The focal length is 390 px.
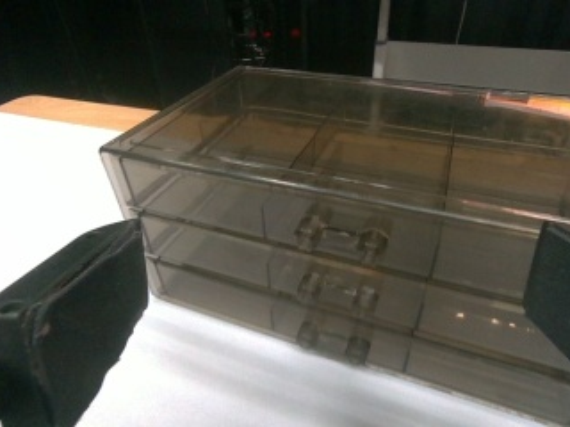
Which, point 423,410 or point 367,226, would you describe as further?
point 423,410

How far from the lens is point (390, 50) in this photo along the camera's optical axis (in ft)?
5.01

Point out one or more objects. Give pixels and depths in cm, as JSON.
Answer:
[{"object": "drawer box", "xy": [399, 241], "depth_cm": 14.6}]

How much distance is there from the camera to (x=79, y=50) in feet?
4.26

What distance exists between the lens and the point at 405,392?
187 millimetres

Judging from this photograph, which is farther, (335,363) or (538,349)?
(335,363)

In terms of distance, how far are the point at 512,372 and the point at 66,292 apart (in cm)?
17.4

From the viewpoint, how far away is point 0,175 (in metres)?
0.37

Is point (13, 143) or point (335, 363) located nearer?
point (335, 363)

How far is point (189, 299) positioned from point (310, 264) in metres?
0.09

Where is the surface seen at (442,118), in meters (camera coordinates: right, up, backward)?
(0.091, 0.055, -0.220)

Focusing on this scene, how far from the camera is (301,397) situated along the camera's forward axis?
0.19 m

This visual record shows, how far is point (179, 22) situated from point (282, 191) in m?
1.44

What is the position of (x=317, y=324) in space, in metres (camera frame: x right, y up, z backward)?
(0.017, -0.055, -0.192)

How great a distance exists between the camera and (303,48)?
1.78 m

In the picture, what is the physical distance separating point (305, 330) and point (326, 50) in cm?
193.0

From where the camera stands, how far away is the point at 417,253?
5.77 inches

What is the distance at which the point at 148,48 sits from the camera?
4.526ft
